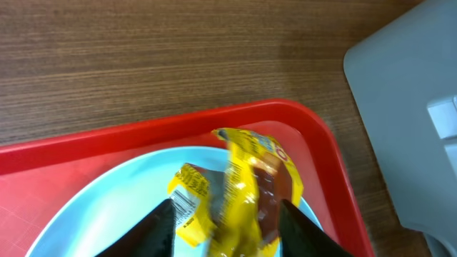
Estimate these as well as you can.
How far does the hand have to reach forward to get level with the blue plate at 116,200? 3.9 centimeters
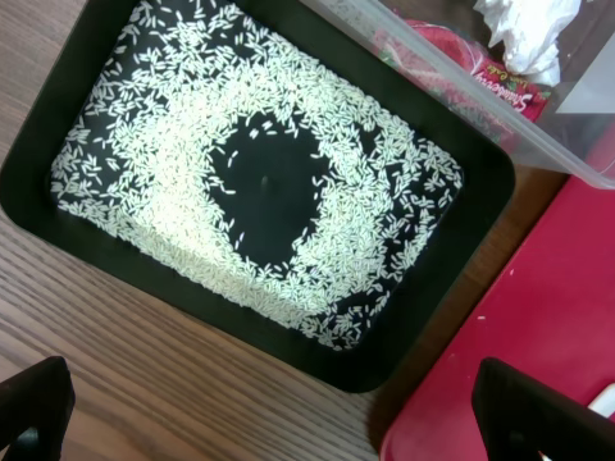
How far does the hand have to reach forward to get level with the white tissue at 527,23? 20.7 centimeters
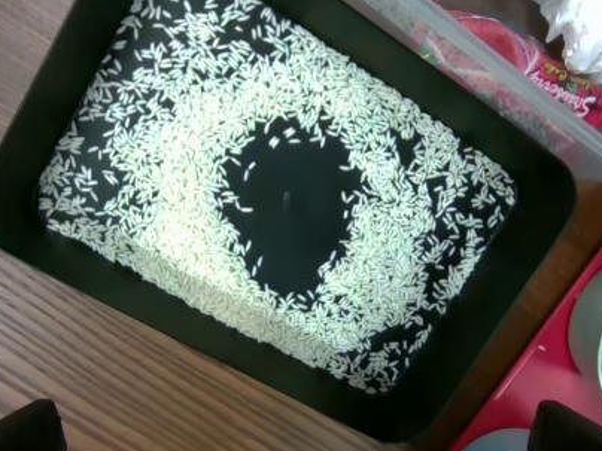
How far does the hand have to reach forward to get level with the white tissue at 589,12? 20.8 centimeters
